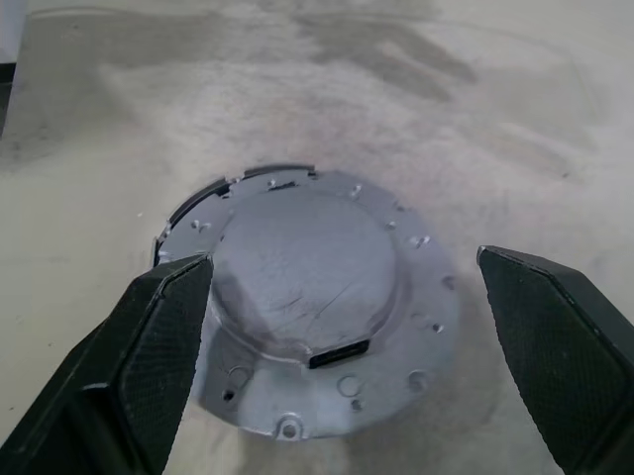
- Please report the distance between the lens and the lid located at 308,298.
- 0.106 m
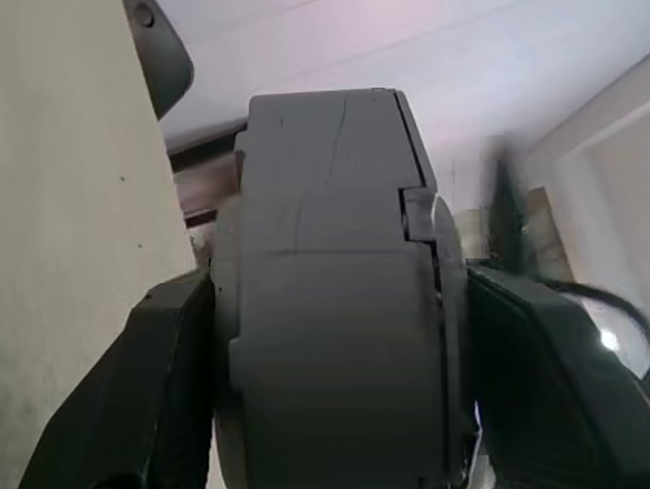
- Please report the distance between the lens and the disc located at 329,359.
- 0.083 m
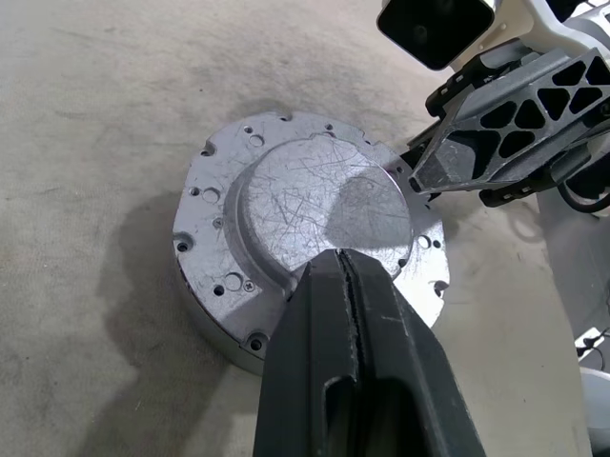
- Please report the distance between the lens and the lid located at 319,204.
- 0.117 m
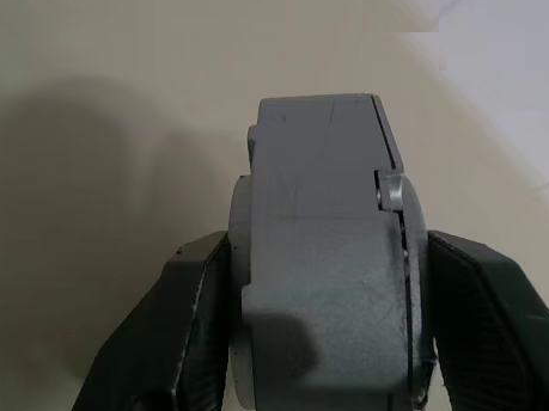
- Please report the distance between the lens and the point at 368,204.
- 0.085 m
